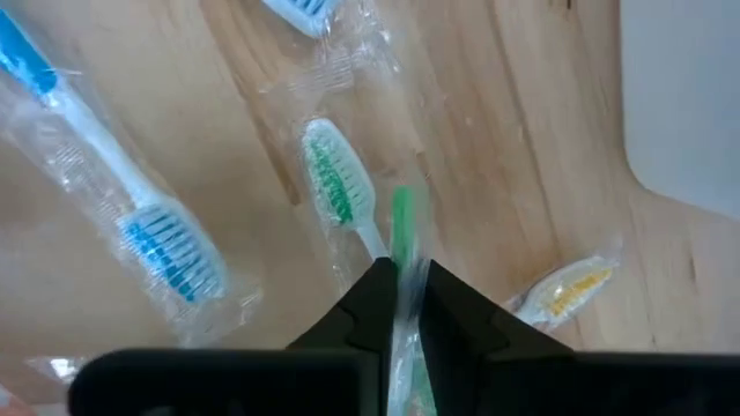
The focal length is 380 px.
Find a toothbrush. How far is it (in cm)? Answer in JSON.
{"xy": [340, 179], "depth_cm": 11.0}
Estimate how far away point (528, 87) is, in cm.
11.8
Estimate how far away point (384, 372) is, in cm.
6.7
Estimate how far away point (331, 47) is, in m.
0.105
